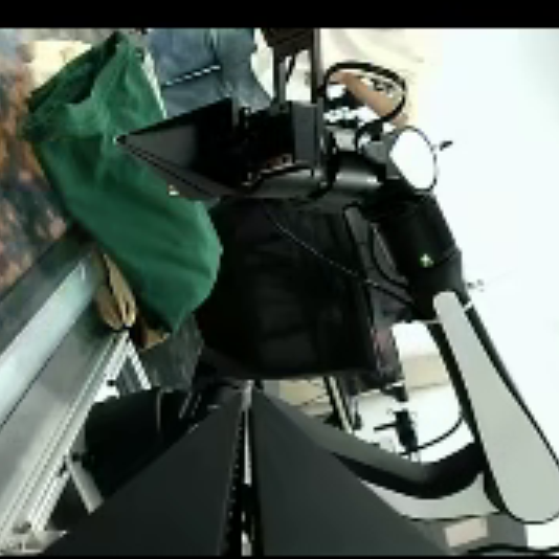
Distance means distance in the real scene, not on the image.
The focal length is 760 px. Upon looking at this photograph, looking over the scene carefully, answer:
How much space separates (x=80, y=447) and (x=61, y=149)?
0.304 m

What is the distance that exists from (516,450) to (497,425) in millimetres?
25

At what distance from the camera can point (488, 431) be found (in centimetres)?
65.4

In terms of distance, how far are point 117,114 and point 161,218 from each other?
12.6cm

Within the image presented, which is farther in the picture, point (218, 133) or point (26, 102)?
point (26, 102)

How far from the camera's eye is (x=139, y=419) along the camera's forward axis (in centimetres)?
65.4

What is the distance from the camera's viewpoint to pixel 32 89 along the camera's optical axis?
0.783 metres

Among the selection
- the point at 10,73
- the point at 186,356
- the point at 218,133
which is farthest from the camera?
the point at 186,356

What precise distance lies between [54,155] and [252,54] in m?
1.385

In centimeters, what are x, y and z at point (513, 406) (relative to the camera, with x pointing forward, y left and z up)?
(65.5, -20.1, -11.0)

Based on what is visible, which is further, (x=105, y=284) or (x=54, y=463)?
(x=105, y=284)

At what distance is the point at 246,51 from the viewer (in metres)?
2.049

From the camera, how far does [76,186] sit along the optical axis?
0.786 meters

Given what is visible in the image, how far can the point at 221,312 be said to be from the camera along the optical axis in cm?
164.3

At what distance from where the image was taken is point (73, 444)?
0.634 m

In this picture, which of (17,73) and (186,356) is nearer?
(17,73)

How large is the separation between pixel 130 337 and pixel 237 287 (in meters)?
0.771

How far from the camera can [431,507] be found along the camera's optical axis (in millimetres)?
654

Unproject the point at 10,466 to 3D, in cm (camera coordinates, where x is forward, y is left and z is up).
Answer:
(54.8, 19.9, -13.9)

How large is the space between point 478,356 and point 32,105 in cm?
50.1

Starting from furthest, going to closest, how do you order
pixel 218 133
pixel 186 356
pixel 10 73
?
1. pixel 186 356
2. pixel 10 73
3. pixel 218 133

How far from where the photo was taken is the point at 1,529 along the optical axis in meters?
0.508

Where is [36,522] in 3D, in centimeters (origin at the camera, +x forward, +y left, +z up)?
(53.6, 17.7, -17.7)
